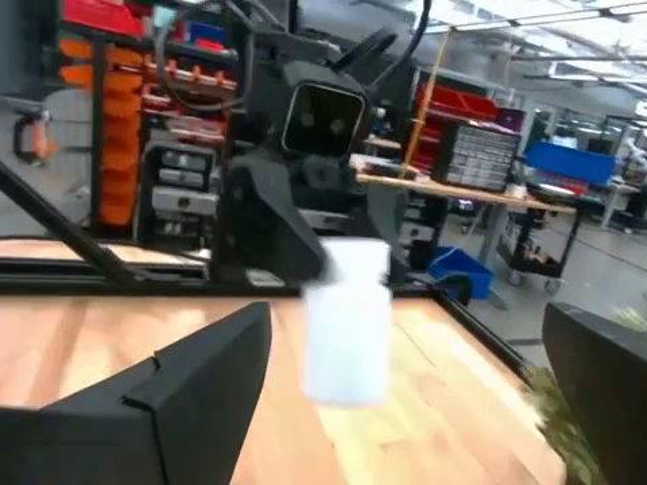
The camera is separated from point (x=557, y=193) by 2.788 meters.
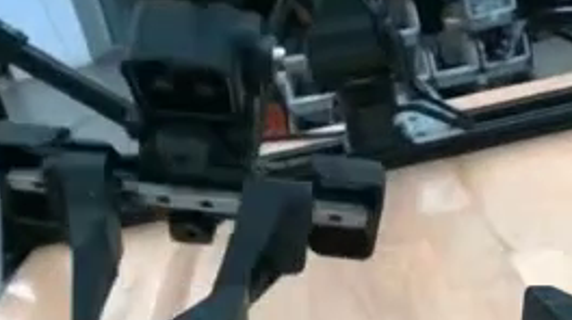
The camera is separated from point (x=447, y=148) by 0.666 meters.
